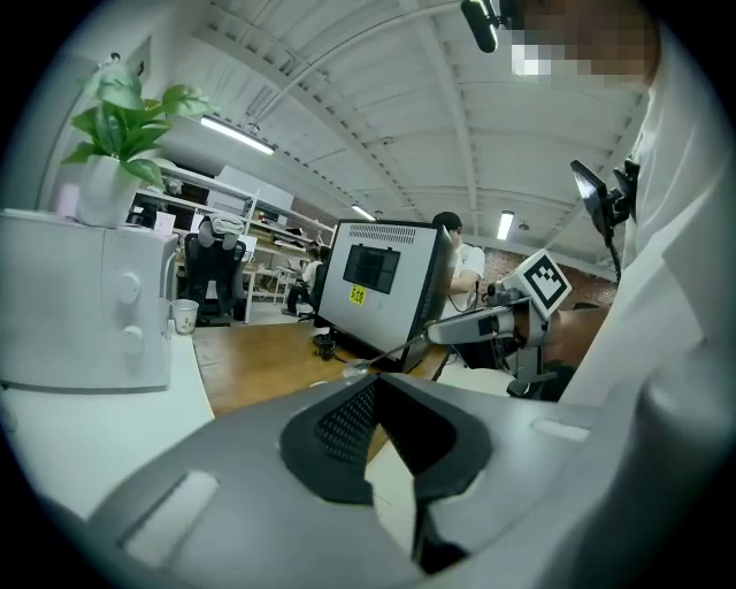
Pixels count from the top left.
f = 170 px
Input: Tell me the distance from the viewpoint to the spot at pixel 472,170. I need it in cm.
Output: Roughly 189.4 cm from the viewpoint.
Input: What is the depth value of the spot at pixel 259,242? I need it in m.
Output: Its depth is about 2.713 m.
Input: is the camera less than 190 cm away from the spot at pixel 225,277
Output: Yes
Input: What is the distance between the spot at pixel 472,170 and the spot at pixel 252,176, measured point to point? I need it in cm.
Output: I'd say 419.1 cm.
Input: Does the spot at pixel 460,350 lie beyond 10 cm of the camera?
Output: Yes
